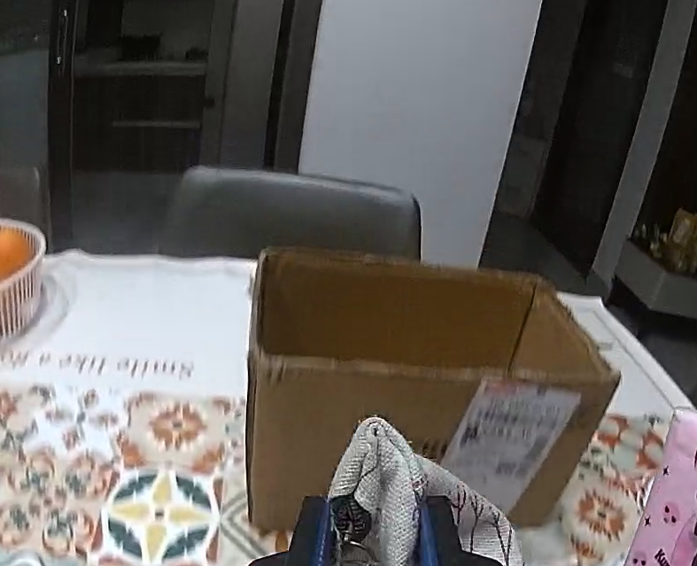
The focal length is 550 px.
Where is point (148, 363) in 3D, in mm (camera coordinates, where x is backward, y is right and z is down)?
(-509, -198, 74)

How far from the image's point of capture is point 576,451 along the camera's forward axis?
0.337 m

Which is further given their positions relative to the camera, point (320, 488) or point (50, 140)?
point (50, 140)

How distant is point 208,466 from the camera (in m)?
0.401

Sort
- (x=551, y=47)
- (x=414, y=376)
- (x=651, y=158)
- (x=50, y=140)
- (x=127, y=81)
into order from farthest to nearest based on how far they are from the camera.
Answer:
(x=551, y=47)
(x=127, y=81)
(x=651, y=158)
(x=50, y=140)
(x=414, y=376)

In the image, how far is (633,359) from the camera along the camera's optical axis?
0.657 metres

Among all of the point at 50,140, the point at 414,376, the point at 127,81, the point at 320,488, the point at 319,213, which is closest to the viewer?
the point at 414,376

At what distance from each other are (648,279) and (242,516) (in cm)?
241.3

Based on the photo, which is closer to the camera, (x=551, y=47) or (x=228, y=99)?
(x=228, y=99)

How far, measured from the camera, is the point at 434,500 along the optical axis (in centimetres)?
10.7

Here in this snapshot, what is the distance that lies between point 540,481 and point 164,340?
39.3cm

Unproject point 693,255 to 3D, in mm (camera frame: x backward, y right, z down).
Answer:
(-2194, 1607, -190)

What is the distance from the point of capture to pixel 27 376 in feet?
1.518

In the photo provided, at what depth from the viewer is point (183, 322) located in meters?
0.584

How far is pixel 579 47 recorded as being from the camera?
3184mm

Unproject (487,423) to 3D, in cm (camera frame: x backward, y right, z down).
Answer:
(-31.5, 8.4, 8.4)

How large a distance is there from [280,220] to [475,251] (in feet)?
3.310

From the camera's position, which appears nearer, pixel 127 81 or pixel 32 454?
pixel 32 454

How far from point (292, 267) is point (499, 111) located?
1246 mm

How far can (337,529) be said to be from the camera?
0.111m

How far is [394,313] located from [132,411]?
244 millimetres

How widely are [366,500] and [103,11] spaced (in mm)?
3914

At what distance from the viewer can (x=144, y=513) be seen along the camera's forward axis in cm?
34.8
